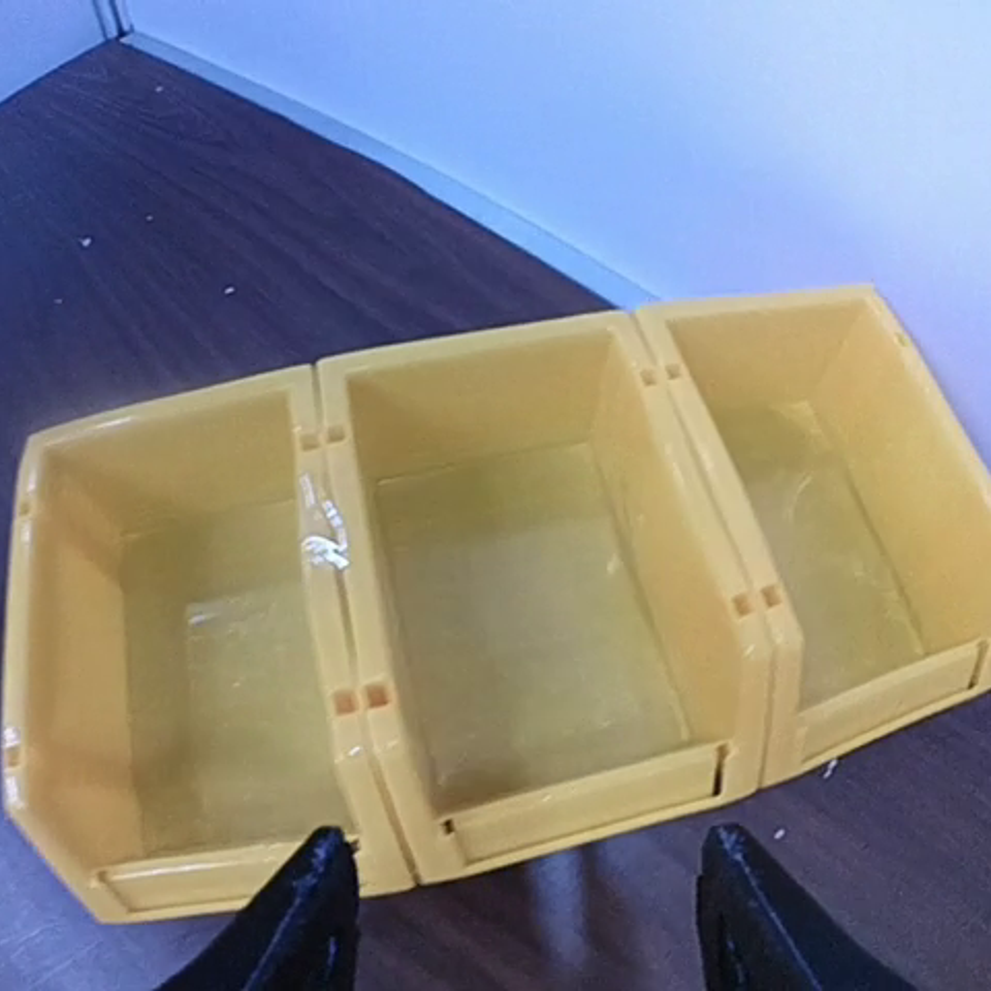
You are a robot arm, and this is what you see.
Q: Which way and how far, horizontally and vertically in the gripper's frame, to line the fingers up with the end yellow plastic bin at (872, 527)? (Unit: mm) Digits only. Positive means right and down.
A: 163, 49
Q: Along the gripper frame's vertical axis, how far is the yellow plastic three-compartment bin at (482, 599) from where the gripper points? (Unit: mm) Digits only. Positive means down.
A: 67
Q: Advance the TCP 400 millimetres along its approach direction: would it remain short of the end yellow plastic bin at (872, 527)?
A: No.
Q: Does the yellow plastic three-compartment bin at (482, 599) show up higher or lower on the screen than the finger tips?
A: Higher.
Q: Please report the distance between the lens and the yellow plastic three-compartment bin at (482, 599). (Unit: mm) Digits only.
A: 282
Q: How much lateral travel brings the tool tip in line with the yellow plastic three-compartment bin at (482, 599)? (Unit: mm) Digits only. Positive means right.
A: -17
